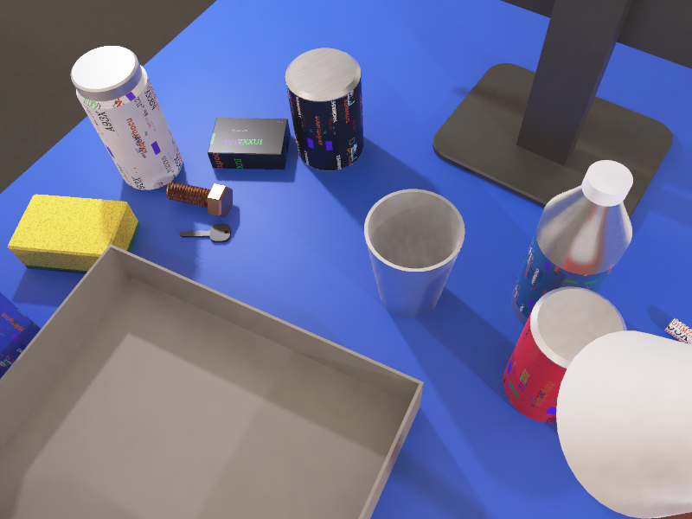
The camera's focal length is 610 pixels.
Query: Work out which of the jar seen at <127, 116> and the surface at <162, 89> is closer to the camera.
Result: The jar seen at <127, 116>.
Query: Which is farther away in this picture, the box seen at <249, 144> or the cup seen at <413, 243>?
Result: The box.
Query: Range to the surface at <331, 353>? Roughly is fine.
Result: 51 cm.
Query: Find the depth of the key seen at <214, 233>. Roughly is fine.
Result: 63 cm.
